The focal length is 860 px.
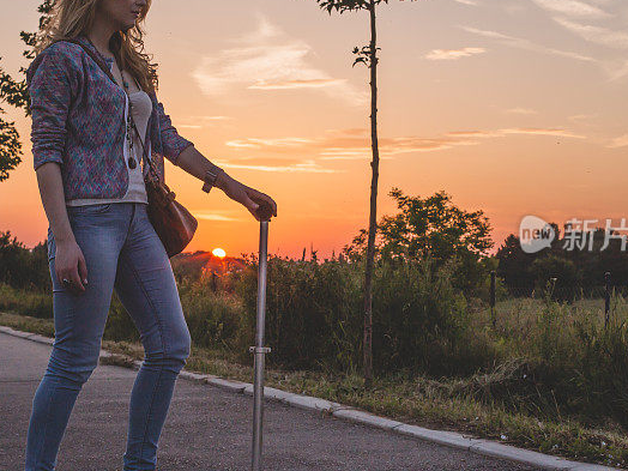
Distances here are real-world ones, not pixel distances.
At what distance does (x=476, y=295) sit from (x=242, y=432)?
6.63 metres

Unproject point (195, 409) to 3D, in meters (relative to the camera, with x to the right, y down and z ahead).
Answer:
(-0.92, 1.35, 6.67)

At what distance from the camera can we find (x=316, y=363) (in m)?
9.71

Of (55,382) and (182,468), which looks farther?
(182,468)

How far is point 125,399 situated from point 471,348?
13.3ft

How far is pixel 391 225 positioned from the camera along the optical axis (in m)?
69.9

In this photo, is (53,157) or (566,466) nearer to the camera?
(53,157)

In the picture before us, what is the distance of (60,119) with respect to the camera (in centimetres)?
308

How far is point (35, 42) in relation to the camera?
11.1ft

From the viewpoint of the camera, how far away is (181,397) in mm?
7253

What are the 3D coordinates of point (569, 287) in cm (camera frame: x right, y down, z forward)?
(319, 64, 1072)

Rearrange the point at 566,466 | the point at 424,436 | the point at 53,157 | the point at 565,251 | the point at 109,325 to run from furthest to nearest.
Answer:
the point at 565,251 → the point at 109,325 → the point at 424,436 → the point at 566,466 → the point at 53,157

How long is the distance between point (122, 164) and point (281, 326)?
703 centimetres

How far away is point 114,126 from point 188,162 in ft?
1.48

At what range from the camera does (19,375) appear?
29.6 ft

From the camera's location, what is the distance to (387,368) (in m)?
9.46

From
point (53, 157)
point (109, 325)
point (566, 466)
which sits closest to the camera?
point (53, 157)

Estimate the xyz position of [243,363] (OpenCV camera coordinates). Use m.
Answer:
(-0.85, 1.55, 10.34)

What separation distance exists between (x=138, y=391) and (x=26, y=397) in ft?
15.0

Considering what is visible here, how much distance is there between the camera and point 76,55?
314cm

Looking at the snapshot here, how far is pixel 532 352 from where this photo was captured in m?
8.79

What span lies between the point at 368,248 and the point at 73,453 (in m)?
3.87
